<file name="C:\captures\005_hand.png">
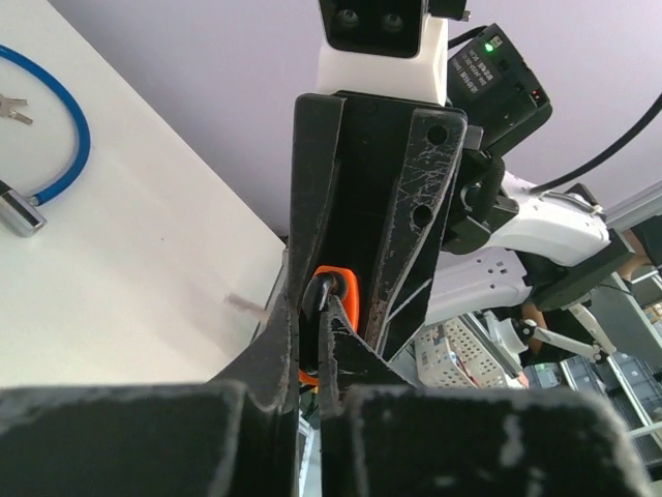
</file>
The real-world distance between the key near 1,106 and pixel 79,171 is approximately 0.098 m.
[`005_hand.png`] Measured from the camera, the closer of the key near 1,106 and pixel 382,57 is pixel 382,57.
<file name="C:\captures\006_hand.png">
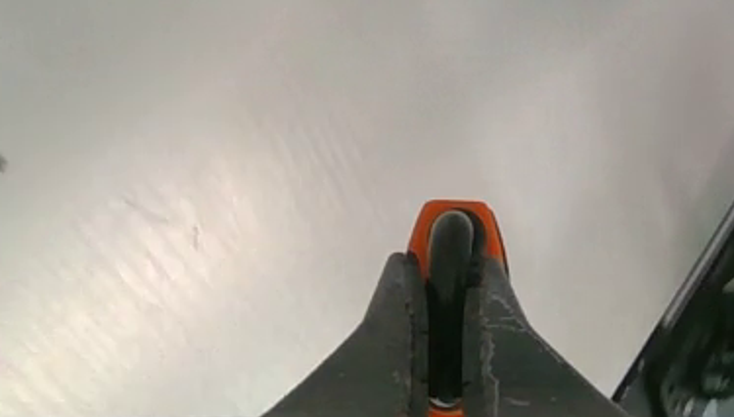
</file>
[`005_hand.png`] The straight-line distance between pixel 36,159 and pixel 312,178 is 0.417 m.
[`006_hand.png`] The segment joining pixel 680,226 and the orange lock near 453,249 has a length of 0.377 m.
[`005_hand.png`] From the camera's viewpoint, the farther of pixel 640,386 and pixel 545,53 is pixel 640,386.
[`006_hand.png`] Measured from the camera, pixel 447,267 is 0.129 m away.
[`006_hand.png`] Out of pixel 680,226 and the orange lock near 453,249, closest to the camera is the orange lock near 453,249.
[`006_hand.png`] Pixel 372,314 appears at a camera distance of 0.112 m.
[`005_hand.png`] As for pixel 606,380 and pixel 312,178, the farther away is pixel 606,380.
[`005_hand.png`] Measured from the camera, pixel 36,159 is 0.462 m away.
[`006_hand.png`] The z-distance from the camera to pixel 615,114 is 0.401 m.
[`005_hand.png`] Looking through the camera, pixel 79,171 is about 0.491 m away.
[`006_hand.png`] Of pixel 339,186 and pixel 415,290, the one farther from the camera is pixel 339,186.
